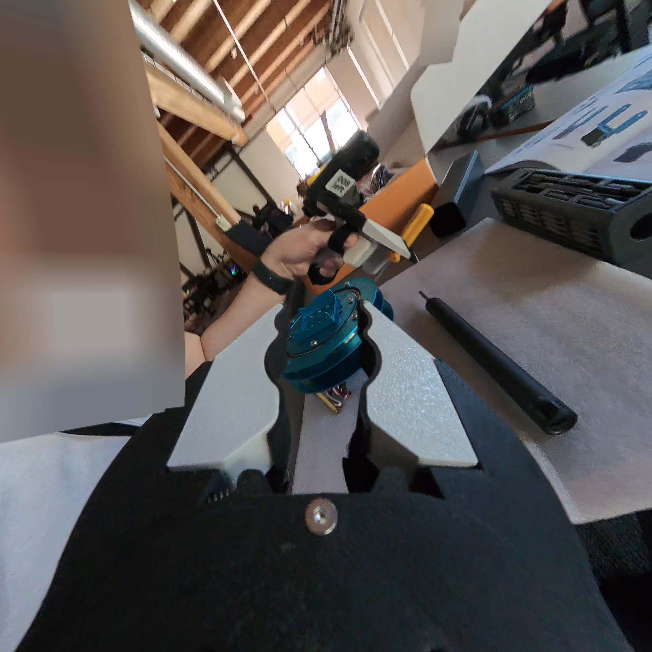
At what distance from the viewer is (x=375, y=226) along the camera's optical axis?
12.52 inches

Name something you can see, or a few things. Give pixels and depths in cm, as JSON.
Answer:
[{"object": "blue motor", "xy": [323, 347], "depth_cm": 18.7}]

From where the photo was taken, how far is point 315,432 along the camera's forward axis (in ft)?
0.86

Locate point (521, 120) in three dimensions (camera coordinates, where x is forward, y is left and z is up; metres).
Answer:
(0.530, -0.380, 0.398)

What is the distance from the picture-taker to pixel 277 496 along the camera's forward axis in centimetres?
5.3

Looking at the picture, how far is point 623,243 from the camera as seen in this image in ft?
0.59

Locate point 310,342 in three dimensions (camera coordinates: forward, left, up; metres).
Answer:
(0.199, 0.011, -0.012)

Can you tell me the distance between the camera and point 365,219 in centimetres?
31.8

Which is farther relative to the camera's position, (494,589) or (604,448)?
(604,448)

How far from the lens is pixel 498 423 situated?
0.07 meters

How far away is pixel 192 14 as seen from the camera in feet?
11.06

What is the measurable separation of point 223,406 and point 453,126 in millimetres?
944

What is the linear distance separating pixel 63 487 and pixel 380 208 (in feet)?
1.72

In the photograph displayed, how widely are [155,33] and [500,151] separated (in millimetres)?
4000

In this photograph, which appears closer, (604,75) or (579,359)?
(579,359)

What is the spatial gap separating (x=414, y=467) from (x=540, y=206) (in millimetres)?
279

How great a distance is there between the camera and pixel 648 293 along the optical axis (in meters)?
0.16

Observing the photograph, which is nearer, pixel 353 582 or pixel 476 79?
pixel 353 582
